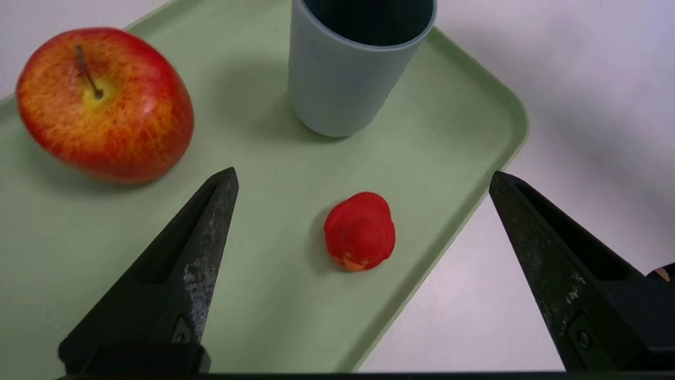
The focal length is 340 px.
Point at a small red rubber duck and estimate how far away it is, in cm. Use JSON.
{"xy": [360, 231], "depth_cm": 19.0}
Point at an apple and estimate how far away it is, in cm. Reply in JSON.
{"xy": [106, 106], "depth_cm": 16.1}
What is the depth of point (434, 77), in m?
0.288
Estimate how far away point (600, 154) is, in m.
0.297
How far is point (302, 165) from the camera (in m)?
0.241
